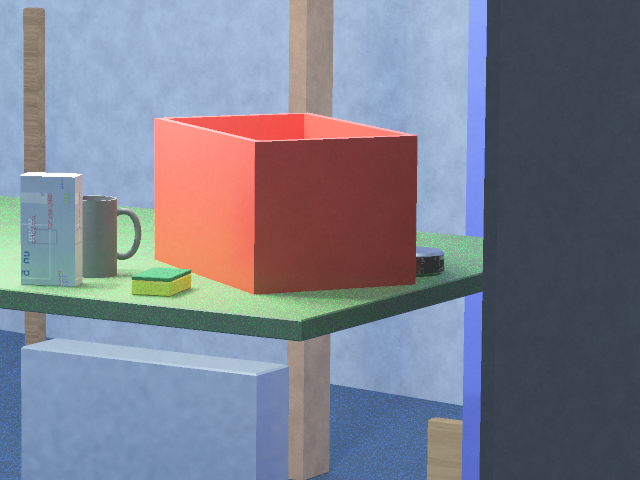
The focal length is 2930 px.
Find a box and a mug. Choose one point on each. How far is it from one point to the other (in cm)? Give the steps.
Box: pixel (51, 229), depth ≈ 425.3 cm
Mug: pixel (104, 236), depth ≈ 434.1 cm
Offset across the image ≈ 7.1 cm
Depth offset = 434.1 − 425.3 = 8.8 cm
Total distance = √(offset across the image² + depth offset²) = √(7.1² + 8.8²) = 11.3 cm
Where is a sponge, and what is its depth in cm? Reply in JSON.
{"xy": [161, 282], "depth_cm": 417.2}
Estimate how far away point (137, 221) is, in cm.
437.2
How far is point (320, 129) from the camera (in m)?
4.552
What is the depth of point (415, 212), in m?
4.295
